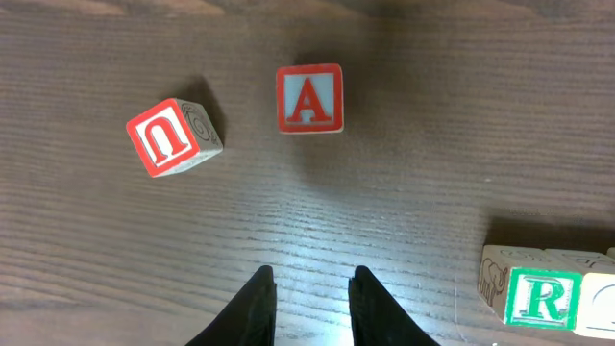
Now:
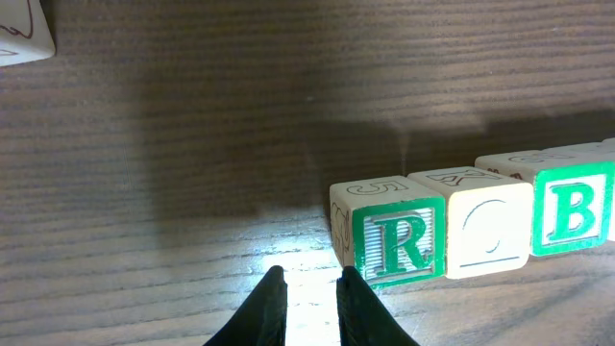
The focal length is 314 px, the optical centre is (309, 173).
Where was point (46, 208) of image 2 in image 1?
[308, 214]
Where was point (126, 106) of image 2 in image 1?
[370, 164]
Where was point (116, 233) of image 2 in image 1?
[342, 239]
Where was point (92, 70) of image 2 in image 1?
[358, 141]
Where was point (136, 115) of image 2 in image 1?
[375, 171]
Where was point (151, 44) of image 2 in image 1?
[395, 131]
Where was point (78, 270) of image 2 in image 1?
[313, 256]
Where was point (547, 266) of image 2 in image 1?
out of view
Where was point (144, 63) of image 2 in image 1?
[388, 142]
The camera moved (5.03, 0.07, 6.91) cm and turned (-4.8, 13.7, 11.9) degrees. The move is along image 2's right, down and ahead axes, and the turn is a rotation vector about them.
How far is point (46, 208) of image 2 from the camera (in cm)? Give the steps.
In image 1: (308, 214)
Lens distortion: small
Without the rotation = (308, 214) rotated by (4.8, -13.7, -11.9) degrees = (238, 196)
Parallax in x = 238 - 46 = 192 px
Pixels from centre = 238 - 309 = -71 px
Depth = (focal length * move right - pixels from centre * move ahead) / parallax = (314 * 5.03 - (-71) * 6.91) / 192 = (1579.42 - (-490.61)) / 192 = 2070.03 / 192 = 10.8 cm
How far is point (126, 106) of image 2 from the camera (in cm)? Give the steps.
In image 1: (370, 164)
Lens distortion: small
Without the rotation = (370, 164) rotated by (4.8, -13.7, -11.9) degrees = (289, 133)
Parallax in x = 289 - 126 = 163 px
Pixels from centre = 289 - 309 = -20 px
Depth = (focal length * move right - pixels from centre * move ahead) / parallax = (314 * 5.03 - (-20) * 6.91) / 163 = (1579.42 - (-138.2)) / 163 = 1717.62 / 163 = 10.5 cm
